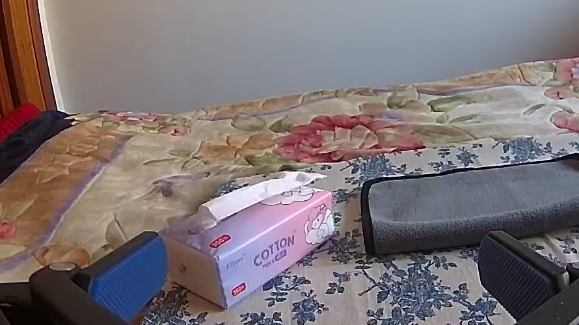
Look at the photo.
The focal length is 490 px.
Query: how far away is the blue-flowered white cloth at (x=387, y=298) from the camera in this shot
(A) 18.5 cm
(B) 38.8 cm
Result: (B)
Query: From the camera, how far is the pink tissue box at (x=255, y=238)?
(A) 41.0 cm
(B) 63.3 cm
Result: (A)
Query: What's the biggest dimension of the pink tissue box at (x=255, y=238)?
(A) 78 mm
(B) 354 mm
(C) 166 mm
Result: (C)
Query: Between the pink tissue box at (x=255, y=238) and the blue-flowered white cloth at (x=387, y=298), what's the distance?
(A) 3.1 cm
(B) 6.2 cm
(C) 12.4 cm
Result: (C)
